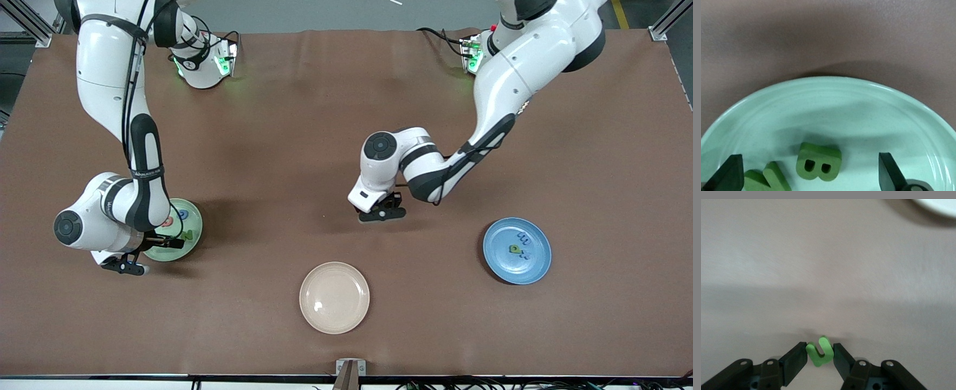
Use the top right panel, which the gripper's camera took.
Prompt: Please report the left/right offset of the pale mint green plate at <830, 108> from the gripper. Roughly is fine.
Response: Right by 14mm.

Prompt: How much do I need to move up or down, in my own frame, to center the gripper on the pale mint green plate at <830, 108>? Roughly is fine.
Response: Up by 36mm.

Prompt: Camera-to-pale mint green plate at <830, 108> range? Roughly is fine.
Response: ~157mm.

